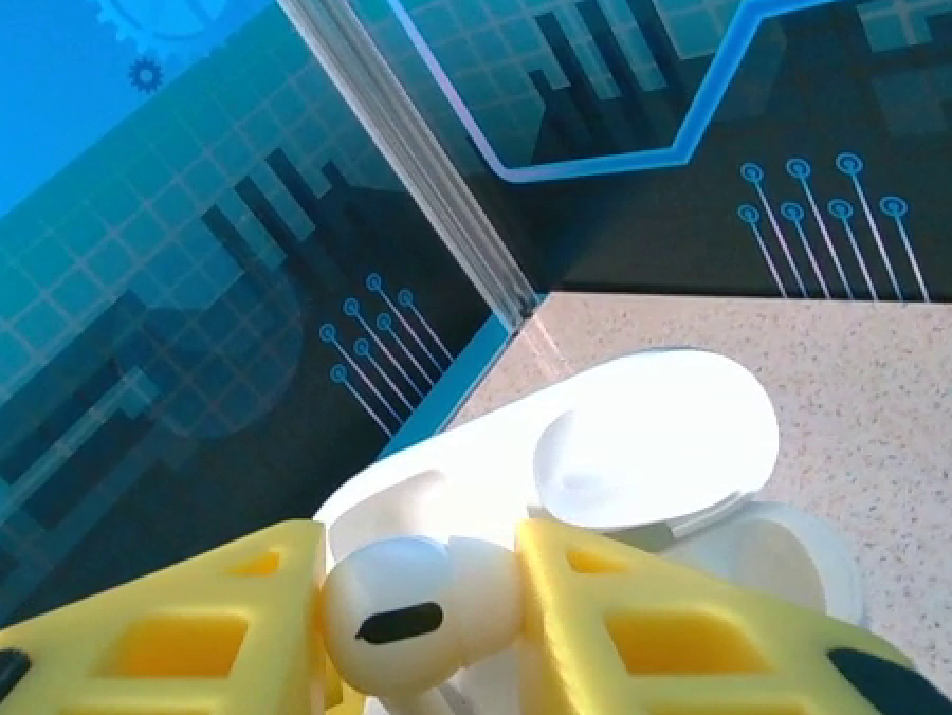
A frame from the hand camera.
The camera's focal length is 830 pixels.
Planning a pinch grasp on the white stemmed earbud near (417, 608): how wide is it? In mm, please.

17 mm

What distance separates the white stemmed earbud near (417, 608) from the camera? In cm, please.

8.0 cm

